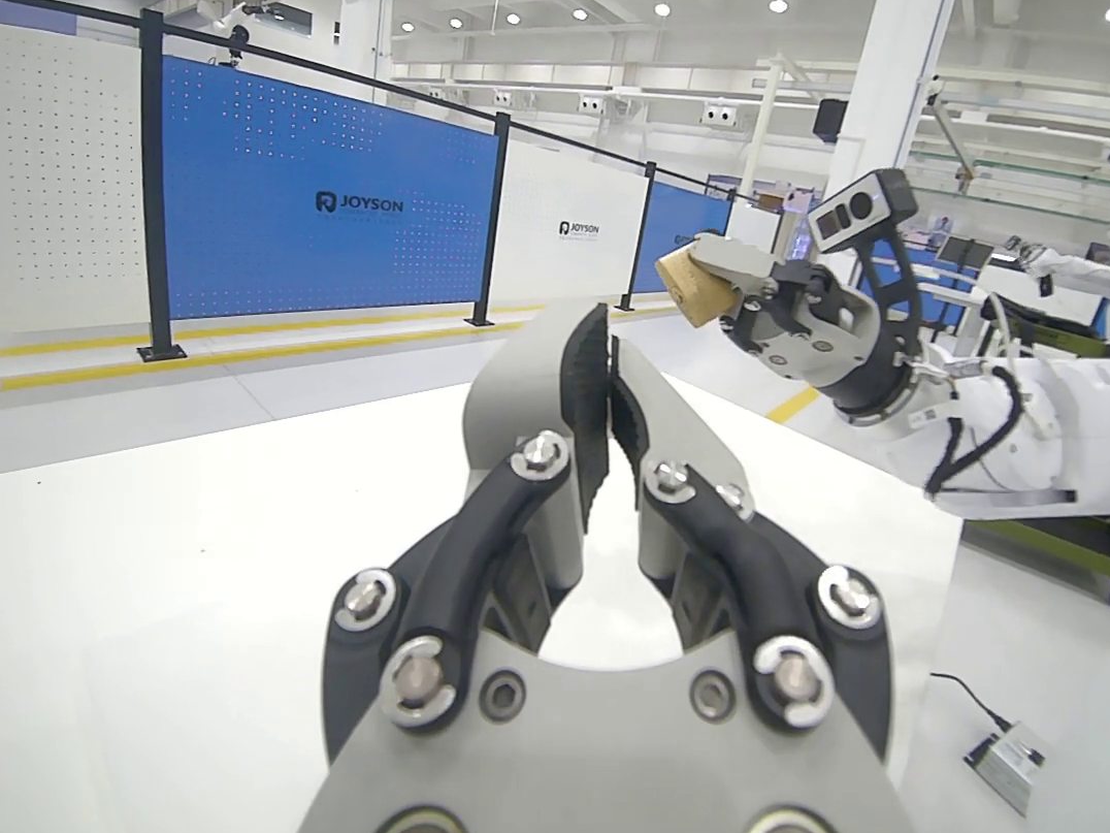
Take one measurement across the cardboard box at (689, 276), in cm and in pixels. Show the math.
Real size: about 4.7 cm
Endpoints: (672, 253), (720, 317)
Size in pixels = sqrt((720 - 672)^2 + (317 - 253)^2) = 80 px
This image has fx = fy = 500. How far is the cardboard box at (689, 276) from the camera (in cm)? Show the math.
Distance = focal length * real size / size in pixels = 500 * 4.7 / 80 = 29.4 cm
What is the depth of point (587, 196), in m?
3.29
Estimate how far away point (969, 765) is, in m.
0.92
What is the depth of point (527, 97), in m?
6.37
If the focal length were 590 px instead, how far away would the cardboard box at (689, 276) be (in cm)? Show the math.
Distance = focal length * real size / size in pixels = 590 * 4.7 / 80 = 34.7 cm
